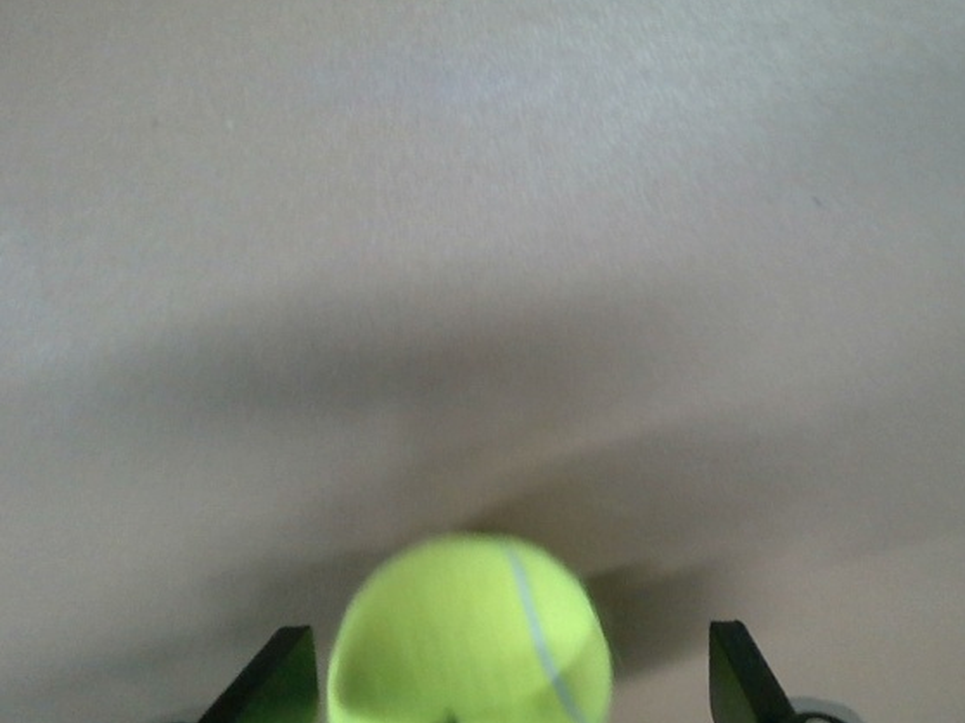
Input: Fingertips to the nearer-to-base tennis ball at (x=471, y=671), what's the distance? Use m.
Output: around 0.033 m
